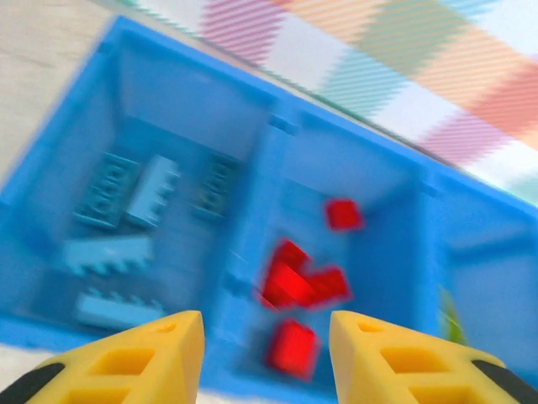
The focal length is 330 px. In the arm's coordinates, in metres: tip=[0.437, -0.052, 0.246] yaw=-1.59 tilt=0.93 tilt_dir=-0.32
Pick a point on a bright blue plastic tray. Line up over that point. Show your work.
Bright blue plastic tray: pixel (148, 97)
Where the gripper would land: (170, 342)
Offset right in the image ≈ -0.050 m
Offset up in the image ≈ 0.213 m
Image right, in the arm's axes = (cos(yaw), sin(yaw)) = (cos(-1.59), sin(-1.59)) = (-0.019, -1.000)
Image up, in the arm's axes = (-sin(yaw), cos(yaw)) = (1.000, -0.019)
Move = offset right * image right + offset up * image up = -0.050 * (-0.019, -1.000) + 0.213 * (1.000, -0.019) = (0.214, 0.046) m
Target = tip + move = (0.437, -0.052) + (0.214, 0.046) = (0.651, -0.006) m
Length of the move = sqrt(0.214^2 + 0.046^2) = 0.219 m
Lined up before the move (within 0.02 m)? 0.219 >= 0.02, so no
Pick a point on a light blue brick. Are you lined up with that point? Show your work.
Light blue brick: pixel (122, 254)
Where the gripper would land: (170, 342)
Offset right in the image ≈ -0.049 m
Offset up in the image ≈ 0.064 m
Image right, in the arm's axes = (cos(yaw), sin(yaw)) = (cos(-1.59), sin(-1.59)) = (-0.019, -1.000)
Image up, in the arm's axes = (-sin(yaw), cos(yaw)) = (1.000, -0.019)
Move = offset right * image right + offset up * image up = -0.049 * (-0.019, -1.000) + 0.064 * (1.000, -0.019) = (0.065, 0.048) m
Target = tip + move = (0.437, -0.052) + (0.065, 0.048) = (0.502, -0.004) m
Length of the move = sqrt(0.065^2 + 0.048^2) = 0.081 m
Lined up (within 0.02 m)? 0.081 >= 0.02, so no
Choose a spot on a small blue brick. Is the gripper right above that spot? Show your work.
Small blue brick: pixel (155, 187)
Where the gripper would land: (170, 342)
Offset right in the image ≈ -0.030 m
Offset up in the image ≈ 0.127 m
Image right, in the arm's axes = (cos(yaw), sin(yaw)) = (cos(-1.59), sin(-1.59)) = (-0.019, -1.000)
Image up, in the arm's axes = (-sin(yaw), cos(yaw)) = (1.000, -0.019)
Move = offset right * image right + offset up * image up = -0.030 * (-0.019, -1.000) + 0.127 * (1.000, -0.019) = (0.128, 0.028) m
Target = tip + move = (0.437, -0.052) + (0.128, 0.028) = (0.565, -0.024) m
Length of the move = sqrt(0.128^2 + 0.028^2) = 0.131 m
Lined up (within 0.02 m)? 0.131 >= 0.02, so no
